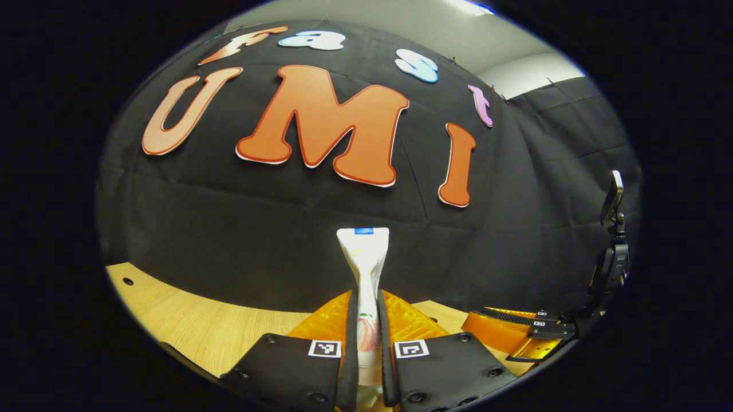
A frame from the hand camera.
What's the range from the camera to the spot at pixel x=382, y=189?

0.431m

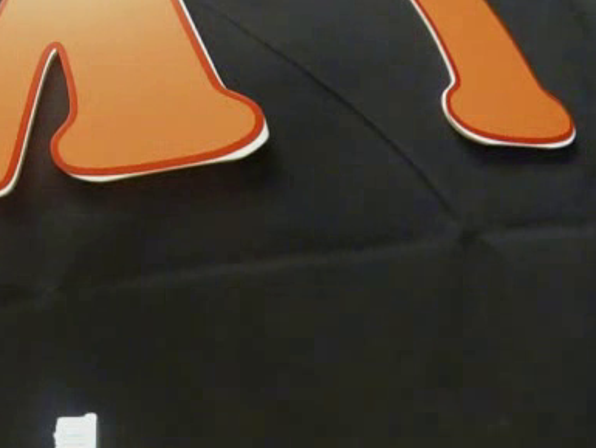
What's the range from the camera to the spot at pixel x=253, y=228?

0.338m

